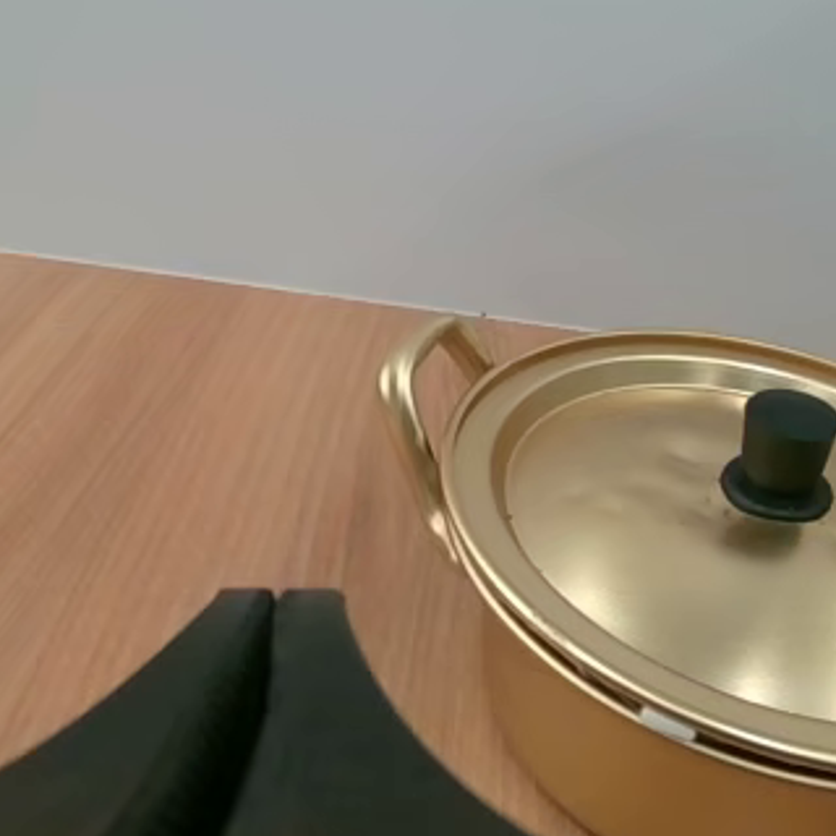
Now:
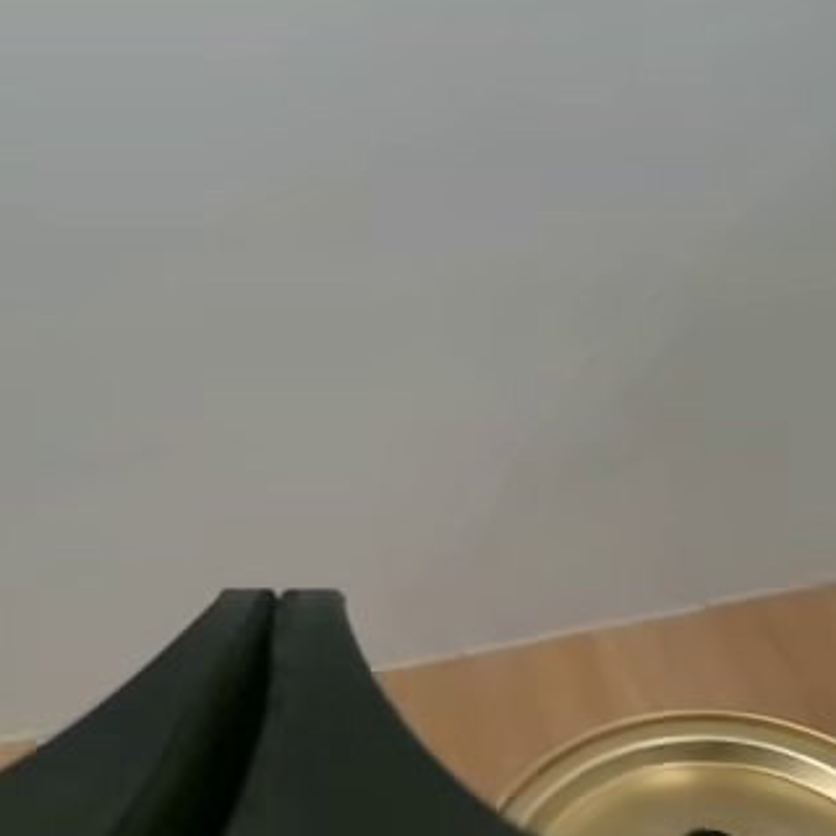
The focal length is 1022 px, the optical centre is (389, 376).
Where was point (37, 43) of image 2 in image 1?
out of view
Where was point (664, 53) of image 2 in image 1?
out of view
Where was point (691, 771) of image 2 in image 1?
hidden
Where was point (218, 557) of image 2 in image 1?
[283, 95]
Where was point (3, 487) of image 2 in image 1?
out of view
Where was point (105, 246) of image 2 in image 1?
out of view
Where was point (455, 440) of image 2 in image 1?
[593, 41]
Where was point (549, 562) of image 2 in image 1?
[634, 239]
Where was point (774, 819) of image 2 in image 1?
out of view
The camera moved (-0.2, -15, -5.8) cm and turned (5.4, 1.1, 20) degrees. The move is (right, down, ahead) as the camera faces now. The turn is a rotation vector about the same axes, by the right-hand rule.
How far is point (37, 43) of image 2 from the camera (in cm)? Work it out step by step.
In image 1: out of view, so can't triangulate
Estimated depth: about 39.5 cm
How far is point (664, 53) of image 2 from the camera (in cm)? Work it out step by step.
In image 1: out of view, so can't triangulate
Estimated depth: about 41.1 cm
